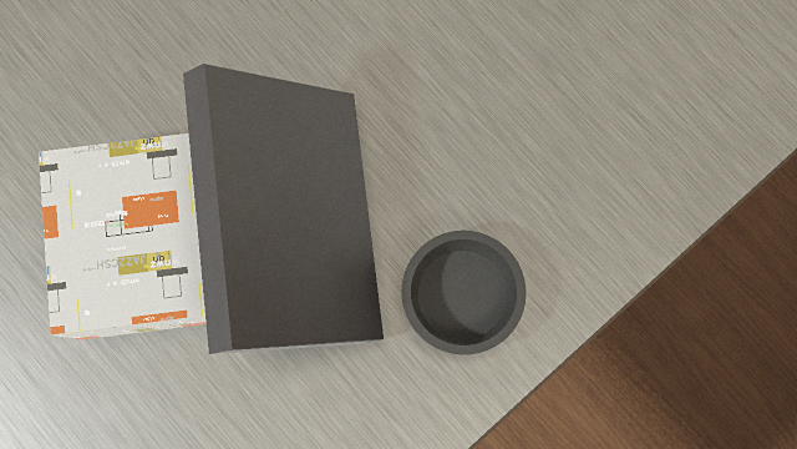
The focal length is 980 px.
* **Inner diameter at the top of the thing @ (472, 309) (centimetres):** 5
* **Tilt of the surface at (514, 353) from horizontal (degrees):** 0
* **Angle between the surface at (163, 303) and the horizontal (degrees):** 0
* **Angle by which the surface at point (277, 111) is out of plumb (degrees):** 42
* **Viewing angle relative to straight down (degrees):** 10
